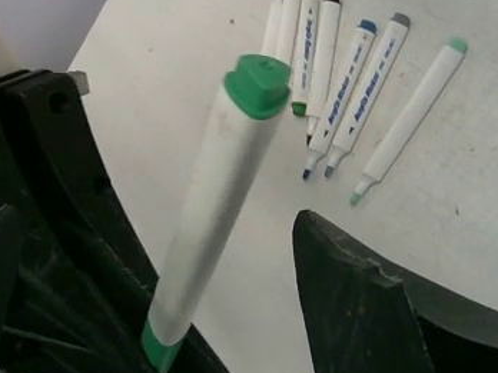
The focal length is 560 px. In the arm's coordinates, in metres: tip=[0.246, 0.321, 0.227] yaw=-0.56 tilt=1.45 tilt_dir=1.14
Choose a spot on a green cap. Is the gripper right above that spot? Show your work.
Green cap: pixel (256, 85)
Where the gripper would land: (487, 335)
Offset right in the picture ≈ 0.060 m, ignoring height (the point only appears left of the landing spot because of the viewpoint)
Offset up in the picture ≈ -0.002 m
Picture right, in the arm's axes = (cos(yaw), sin(yaw)) = (cos(-0.56), sin(-0.56)) = (0.847, -0.531)
Picture up, in the arm's axes = (-sin(yaw), cos(yaw)) = (0.531, 0.847)
Move = offset right × picture right + offset up × picture up = 0.060 × (0.847, -0.531) + (-0.002) × (0.531, 0.847) = (0.050, -0.034) m
Goal = tip + move = (0.246, 0.321) + (0.050, -0.034) = (0.296, 0.287) m
Distance to move = √(0.050² + (-0.034)²) = 0.060 m
Lined up (within 0.02 m)? 0.060 ≥ 0.02, so no
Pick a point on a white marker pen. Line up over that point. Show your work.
White marker pen: pixel (319, 142)
Where the gripper would land: (487, 335)
Offset right in the picture ≈ -0.069 m
Offset up in the picture ≈ 0.134 m
Picture right, in the arm's axes = (cos(yaw), sin(yaw)) = (cos(-0.56), sin(-0.56)) = (0.847, -0.531)
Picture up, in the arm's axes = (-sin(yaw), cos(yaw)) = (0.531, 0.847)
Move = offset right × picture right + offset up × picture up = -0.069 × (0.847, -0.531) + 0.134 × (0.531, 0.847) = (0.013, 0.150) m
Goal = tip + move = (0.246, 0.321) + (0.013, 0.150) = (0.259, 0.471) m
Distance to move = √(0.013² + 0.150²) = 0.151 m
Lined up to begin with (within 0.02 m)? 0.151 ≥ 0.02, so no
